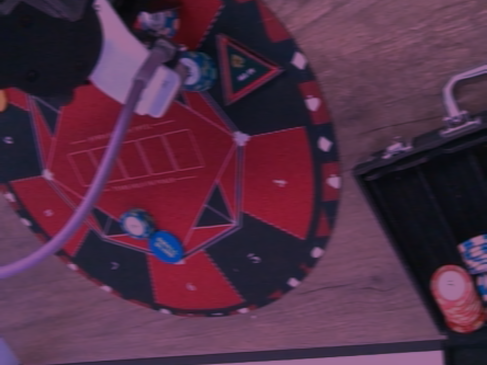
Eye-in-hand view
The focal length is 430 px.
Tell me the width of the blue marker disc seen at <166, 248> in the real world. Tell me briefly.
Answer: About 1.9 in across.
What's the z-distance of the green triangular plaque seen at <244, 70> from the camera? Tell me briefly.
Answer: 16.1 in.
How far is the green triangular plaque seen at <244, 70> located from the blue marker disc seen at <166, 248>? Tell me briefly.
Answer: Roughly 10.4 in.
